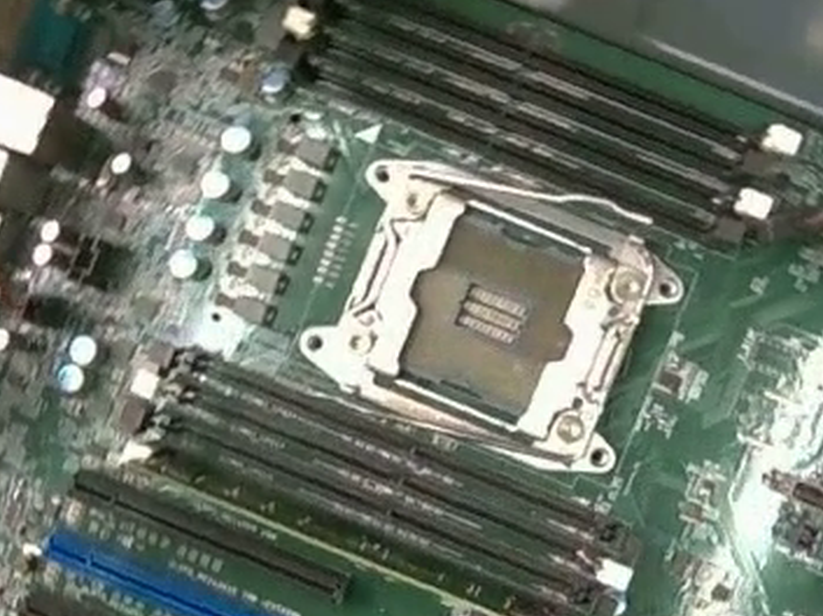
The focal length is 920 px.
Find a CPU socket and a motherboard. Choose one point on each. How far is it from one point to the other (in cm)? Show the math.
CPU socket: at (497, 304), depth ≈ 28.5 cm
Motherboard: at (395, 327), depth ≈ 28.2 cm
Difference in the image plane ≈ 3.2 cm
Depth difference = 28.5 - 28.2 = 0.3 cm
Distance = √(difference in the image plane² + depth difference²) = √(3.2² + 0.3²) = 3.2 cm
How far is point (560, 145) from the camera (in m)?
0.283
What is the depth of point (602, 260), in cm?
28.1
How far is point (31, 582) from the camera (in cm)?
29.2
